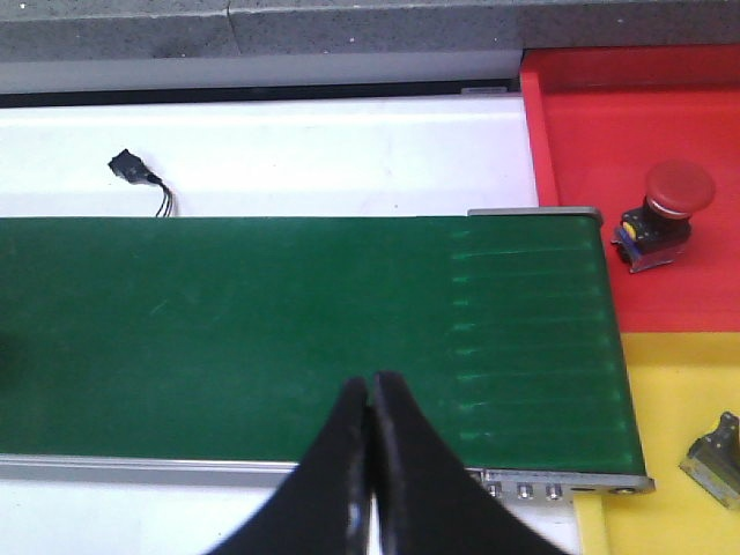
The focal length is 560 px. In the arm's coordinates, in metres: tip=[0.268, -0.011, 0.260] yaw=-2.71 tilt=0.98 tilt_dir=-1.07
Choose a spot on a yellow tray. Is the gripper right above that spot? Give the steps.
Yellow tray: at (671, 439)
Going straight down, the gripper lands at: (420, 551)
Offset right in the image: about 0.144 m
Offset up in the image: about 0.060 m
Image right, in the arm's axes = (cos(yaw), sin(yaw)) = (cos(-2.71), sin(-2.71)) = (-0.908, -0.418)
Image up, in the arm's axes = (-sin(yaw), cos(yaw)) = (0.418, -0.908)
Move = offset right * image right + offset up * image up = 0.144 * (-0.908, -0.418) + 0.060 * (0.418, -0.908) = (-0.106, -0.115) m
New position = tip + move = (0.268, -0.011) + (-0.106, -0.115) = (0.162, -0.126) m
Length of the move = sqrt((-0.106)^2 + (-0.115)^2) = 0.156 m
Lined up (within 0.02 m)? 0.156 >= 0.02, so no
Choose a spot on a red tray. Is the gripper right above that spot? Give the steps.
Red tray: at (578, 152)
Going straight down, the gripper lands at: (420, 551)
Offset right in the image: about 0.141 m
Offset up in the image: about 0.277 m
Image right, in the arm's axes = (cos(yaw), sin(yaw)) = (cos(-2.71), sin(-2.71)) = (-0.908, -0.418)
Image up, in the arm's axes = (-sin(yaw), cos(yaw)) = (0.418, -0.908)
Move = offset right * image right + offset up * image up = 0.141 * (-0.908, -0.418) + 0.277 * (0.418, -0.908) = (-0.012, -0.310) m
New position = tip + move = (0.268, -0.011) + (-0.012, -0.310) = (0.256, -0.321) m
Length of the move = sqrt((-0.012)^2 + (-0.310)^2) = 0.310 m
Lined up (within 0.02 m)? 0.310 >= 0.02, so no
